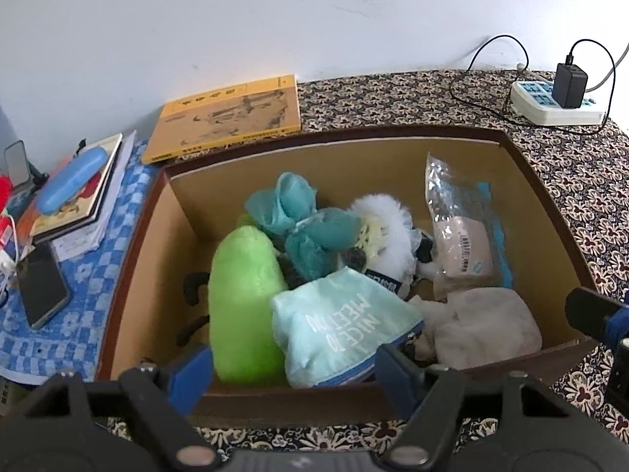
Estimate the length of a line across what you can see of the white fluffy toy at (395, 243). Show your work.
Actual span: about 4.6 cm
Edge pixels: (363, 251), (421, 237)
Apparent span = sqrt((421 - 363)^2 + (251 - 237)^2) = 60 px
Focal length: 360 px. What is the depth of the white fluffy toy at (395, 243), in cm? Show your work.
Distance from the camera = focal length * actual span / apparent span = 360 * 4.6 / 60 = 27.6 cm
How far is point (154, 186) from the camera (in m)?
0.286
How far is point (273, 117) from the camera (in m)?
0.512
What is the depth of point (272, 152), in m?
0.307
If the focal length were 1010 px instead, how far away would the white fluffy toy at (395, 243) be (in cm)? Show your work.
Distance from the camera = focal length * actual span / apparent span = 1010 * 4.6 / 60 = 77.4 cm
